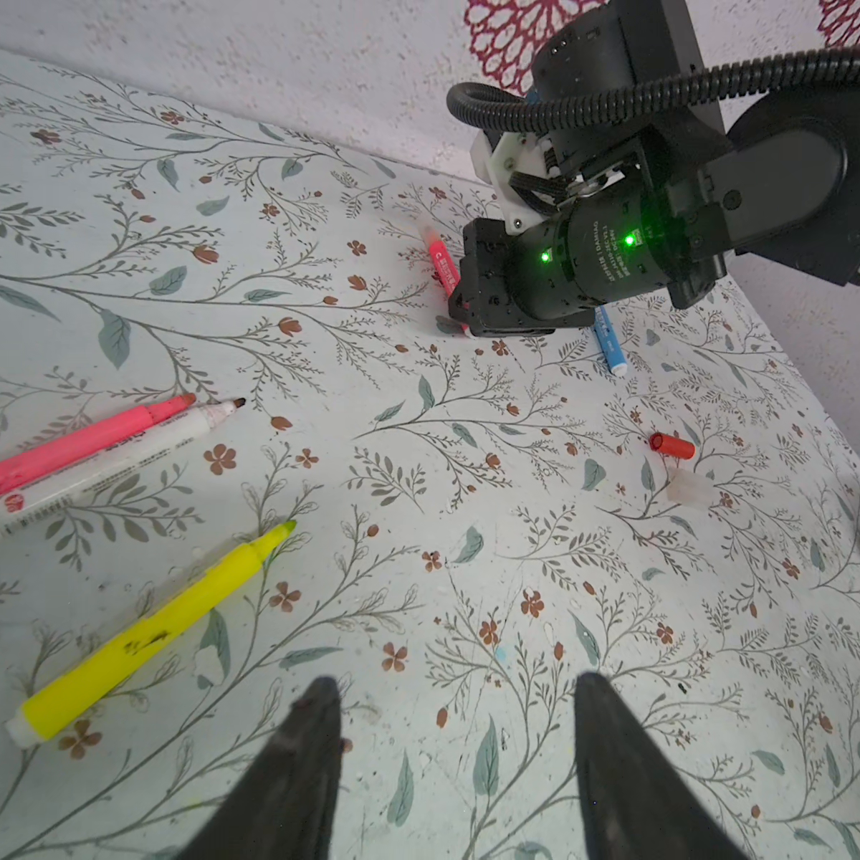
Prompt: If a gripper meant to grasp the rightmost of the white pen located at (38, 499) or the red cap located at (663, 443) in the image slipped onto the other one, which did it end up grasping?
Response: the white pen

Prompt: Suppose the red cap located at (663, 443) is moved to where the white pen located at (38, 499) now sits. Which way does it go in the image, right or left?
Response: left

